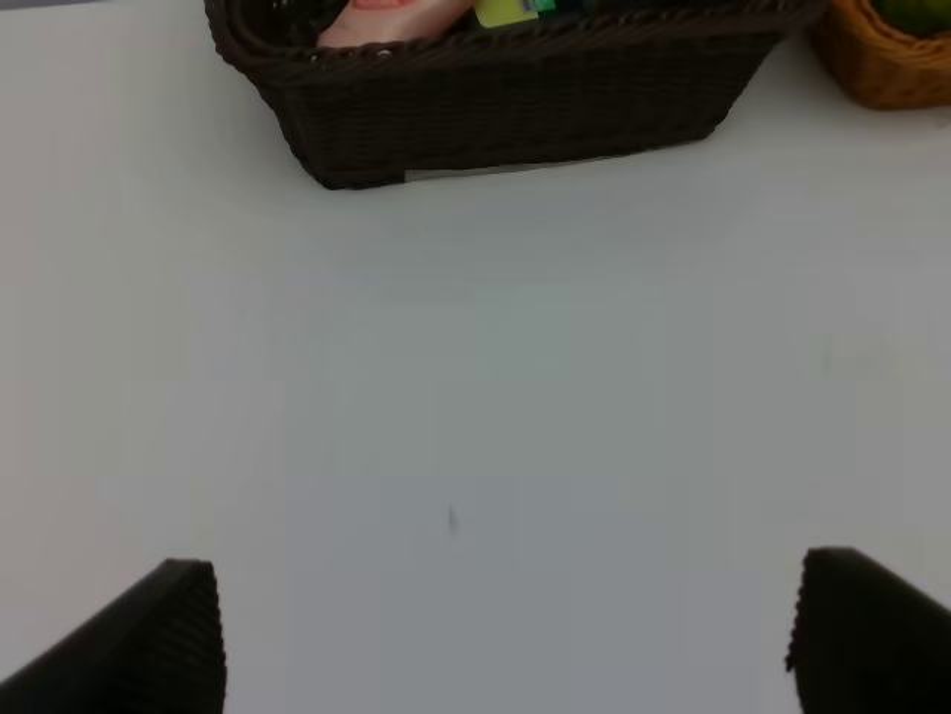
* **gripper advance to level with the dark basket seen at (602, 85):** 364 mm
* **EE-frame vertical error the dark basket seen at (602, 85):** up by 26 mm
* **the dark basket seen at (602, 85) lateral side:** right
